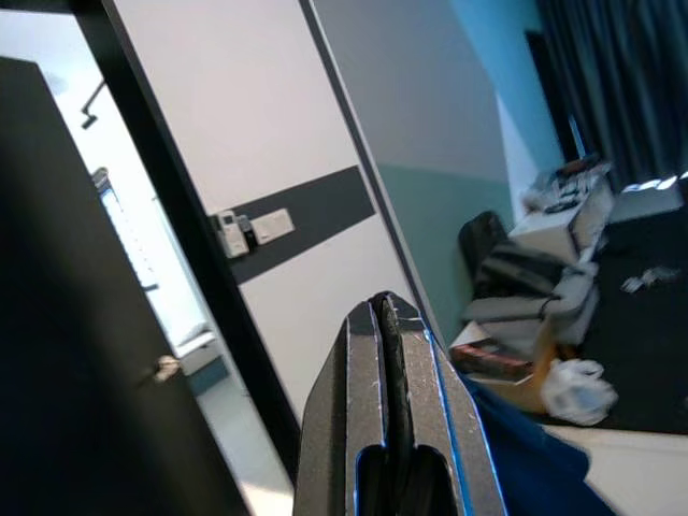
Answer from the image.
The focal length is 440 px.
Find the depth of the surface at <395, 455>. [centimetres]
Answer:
6.8 cm
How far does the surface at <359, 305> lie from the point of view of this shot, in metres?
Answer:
0.094 m
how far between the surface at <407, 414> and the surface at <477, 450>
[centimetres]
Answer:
1.2 cm
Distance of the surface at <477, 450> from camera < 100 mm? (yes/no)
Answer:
yes
